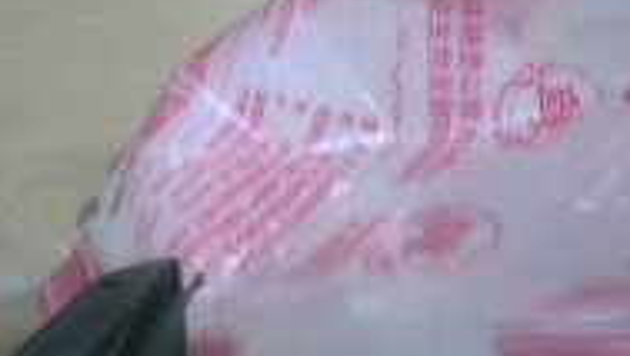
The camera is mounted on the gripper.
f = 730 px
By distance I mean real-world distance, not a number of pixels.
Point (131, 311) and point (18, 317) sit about 17.1 cm from each other.
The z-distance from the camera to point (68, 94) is 33.3 cm.
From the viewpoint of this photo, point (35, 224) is 27.1 cm away.
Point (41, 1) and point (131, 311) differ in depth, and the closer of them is point (131, 311).
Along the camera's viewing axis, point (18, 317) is 23.6 cm out.
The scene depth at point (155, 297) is 9.0 cm.
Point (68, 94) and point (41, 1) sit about 11.8 cm from each other.
